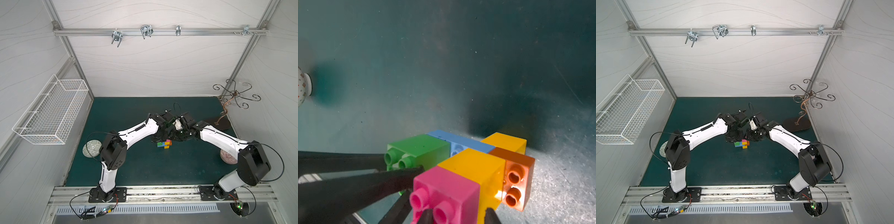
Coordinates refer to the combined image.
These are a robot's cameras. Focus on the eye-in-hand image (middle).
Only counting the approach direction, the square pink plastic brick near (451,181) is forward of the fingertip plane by 1.1 cm.
